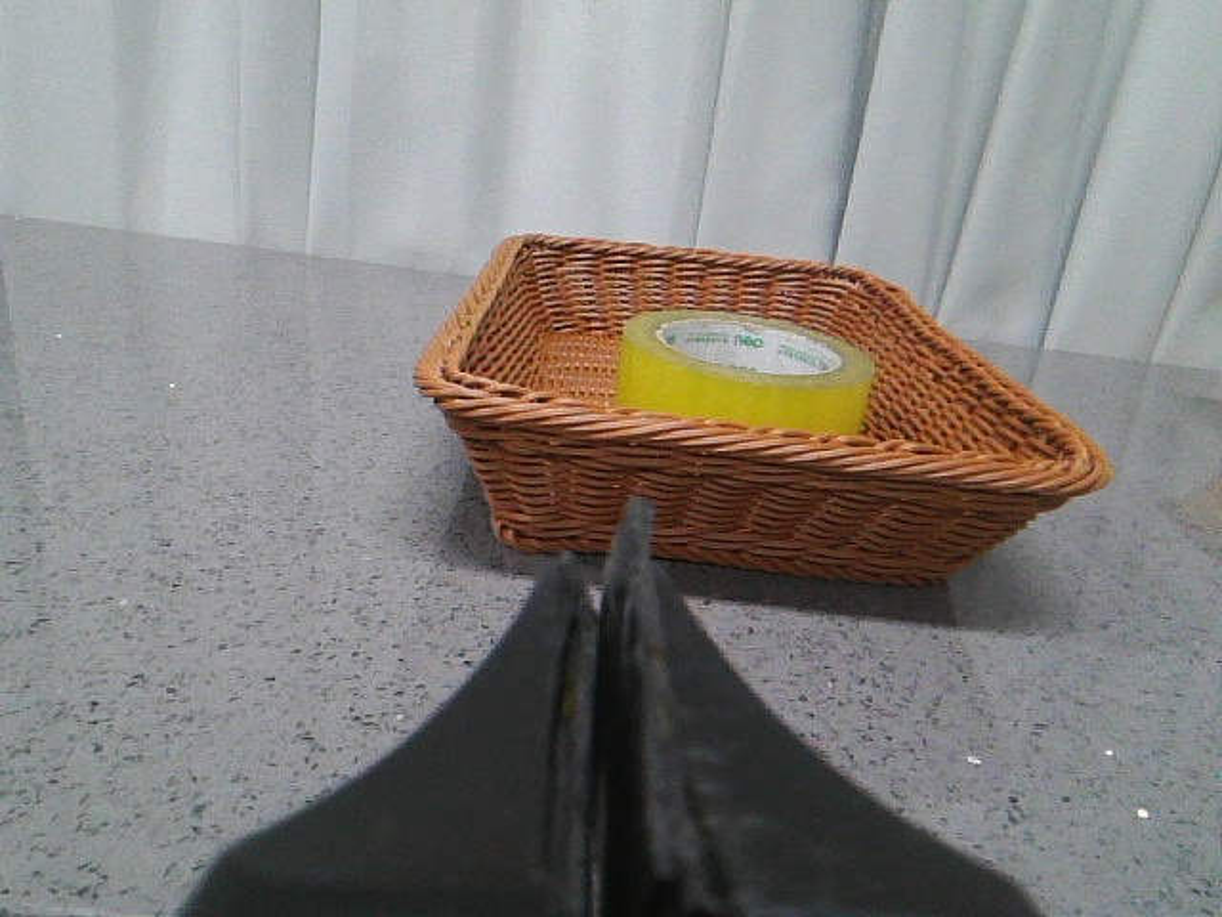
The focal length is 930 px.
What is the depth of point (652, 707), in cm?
8.2
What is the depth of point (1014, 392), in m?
0.388
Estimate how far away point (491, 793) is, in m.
0.066
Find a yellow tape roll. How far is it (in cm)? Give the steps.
Pixel: (791, 386)
Endpoints: (621, 352), (869, 387)
Span in the image = √((869 − 621)² + (387 − 352)²) = 250 px
Physical span ≈ 10.3 cm
Distance from the camera = focal length × physical span / span in the image = 930 × 10.3 / 250 = 38.3 cm
